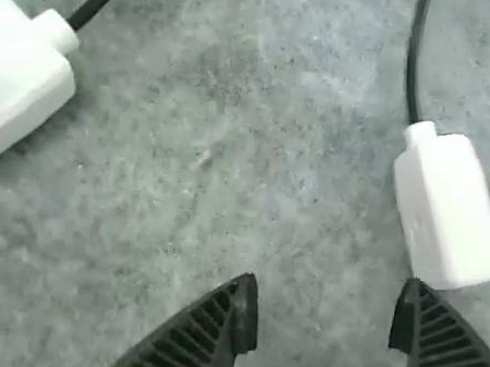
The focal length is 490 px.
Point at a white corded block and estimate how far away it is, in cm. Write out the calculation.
Pixel: (445, 208)
Edges: (427, 123), (463, 285)
Span in the image = √((463 − 427)² + (285 − 123)²) = 166 px
True span ≈ 5.7 cm
Depth = focal length × true span / span in the image = 490 × 5.7 / 166 = 16.8 cm
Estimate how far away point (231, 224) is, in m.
0.161
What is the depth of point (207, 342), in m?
0.106
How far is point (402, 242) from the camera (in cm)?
18.1
